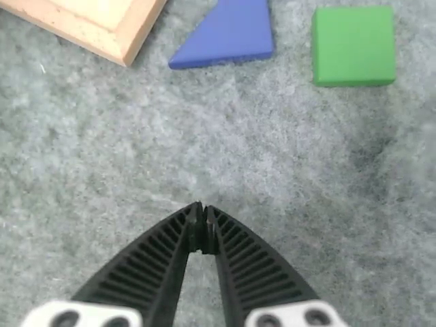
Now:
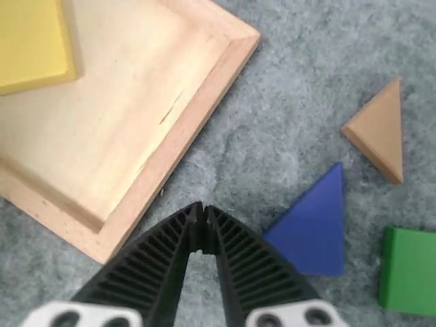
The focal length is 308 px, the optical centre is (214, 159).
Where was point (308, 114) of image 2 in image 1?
out of view
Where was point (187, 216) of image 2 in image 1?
on the gripper
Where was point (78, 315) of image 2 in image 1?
on the gripper
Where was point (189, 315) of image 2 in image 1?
[138, 114]
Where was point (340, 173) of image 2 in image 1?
out of view
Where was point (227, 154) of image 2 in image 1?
out of view
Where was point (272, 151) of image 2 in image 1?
out of view
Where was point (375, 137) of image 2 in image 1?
out of view
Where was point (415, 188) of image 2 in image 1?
out of view
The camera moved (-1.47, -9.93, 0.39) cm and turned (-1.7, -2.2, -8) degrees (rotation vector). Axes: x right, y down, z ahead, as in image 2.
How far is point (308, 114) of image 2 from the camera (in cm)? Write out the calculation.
In image 1: out of view, so can't triangulate
Depth by eye ≈ 14.6 cm
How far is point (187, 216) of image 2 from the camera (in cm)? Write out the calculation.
In image 1: it moves with the camera, so can't triangulate
Depth by eye ≈ 11.3 cm
